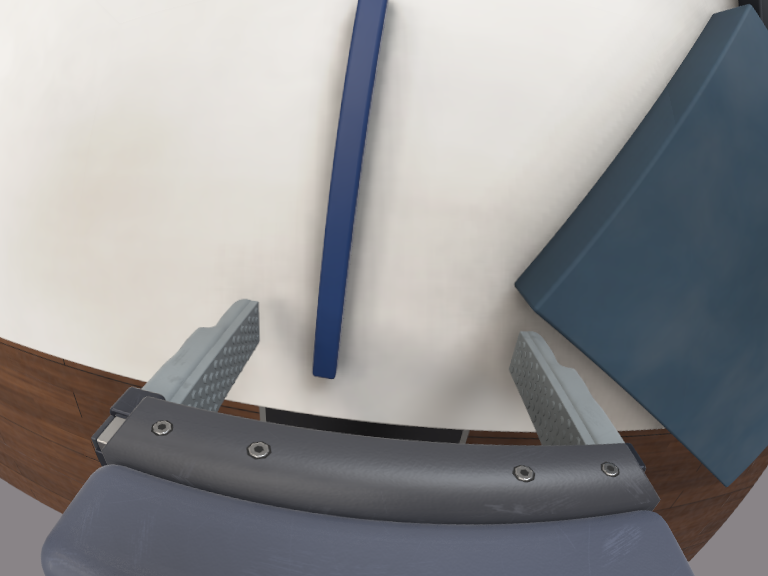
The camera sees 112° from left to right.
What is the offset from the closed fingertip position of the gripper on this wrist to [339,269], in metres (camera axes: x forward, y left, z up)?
(0.006, 0.021, 0.029)

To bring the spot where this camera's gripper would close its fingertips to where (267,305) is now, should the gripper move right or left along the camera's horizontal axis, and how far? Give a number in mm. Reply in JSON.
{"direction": "left", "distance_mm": 60}

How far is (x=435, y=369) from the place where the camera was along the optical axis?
0.653ft

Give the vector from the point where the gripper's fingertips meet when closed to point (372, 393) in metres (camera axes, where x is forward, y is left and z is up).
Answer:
(0.043, 0.008, -0.036)

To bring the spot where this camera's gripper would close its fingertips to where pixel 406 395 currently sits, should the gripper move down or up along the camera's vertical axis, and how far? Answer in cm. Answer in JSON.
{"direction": "down", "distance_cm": 3.7}

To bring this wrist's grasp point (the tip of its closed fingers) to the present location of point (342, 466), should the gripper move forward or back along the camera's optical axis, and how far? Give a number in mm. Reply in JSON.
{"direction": "back", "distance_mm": 97}

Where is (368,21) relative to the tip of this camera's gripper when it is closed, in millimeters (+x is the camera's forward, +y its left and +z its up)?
(-32, 8, 127)

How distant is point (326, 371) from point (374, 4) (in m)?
0.17

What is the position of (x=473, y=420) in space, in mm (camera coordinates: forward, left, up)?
(211, -51, -76)

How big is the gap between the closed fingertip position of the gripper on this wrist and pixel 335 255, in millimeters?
42

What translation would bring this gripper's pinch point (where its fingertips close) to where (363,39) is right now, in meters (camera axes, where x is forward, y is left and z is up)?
(-0.029, 0.010, 0.119)

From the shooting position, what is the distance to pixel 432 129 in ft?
0.52

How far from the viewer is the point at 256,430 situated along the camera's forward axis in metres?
0.07

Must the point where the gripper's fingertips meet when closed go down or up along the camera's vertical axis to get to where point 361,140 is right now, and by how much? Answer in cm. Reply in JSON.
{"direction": "up", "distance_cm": 8.0}

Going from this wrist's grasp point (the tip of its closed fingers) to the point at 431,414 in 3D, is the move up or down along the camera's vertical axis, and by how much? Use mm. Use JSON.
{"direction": "down", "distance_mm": 50}

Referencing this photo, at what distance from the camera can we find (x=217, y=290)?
186 mm

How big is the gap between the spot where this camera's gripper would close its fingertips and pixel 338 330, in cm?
2.8

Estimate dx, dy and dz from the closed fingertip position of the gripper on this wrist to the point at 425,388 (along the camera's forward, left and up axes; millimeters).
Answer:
(41, -20, -33)
